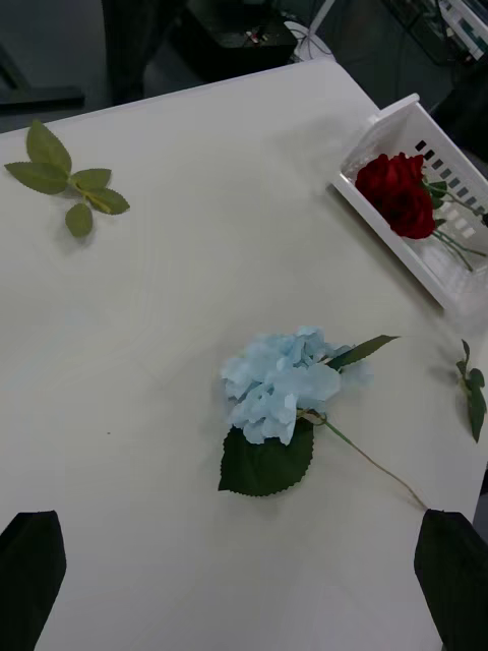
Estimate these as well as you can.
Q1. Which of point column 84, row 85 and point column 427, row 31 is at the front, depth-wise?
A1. Between point column 84, row 85 and point column 427, row 31, the one closer to the camera is point column 84, row 85.

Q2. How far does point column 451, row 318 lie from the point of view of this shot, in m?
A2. The distance from the camera to point column 451, row 318 is 0.706 metres.

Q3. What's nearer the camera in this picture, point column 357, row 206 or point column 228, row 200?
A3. Of point column 357, row 206 and point column 228, row 200, the one in front from the camera's view is point column 228, row 200.

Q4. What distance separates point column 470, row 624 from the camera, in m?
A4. The range from the camera to point column 470, row 624 is 0.083 metres.

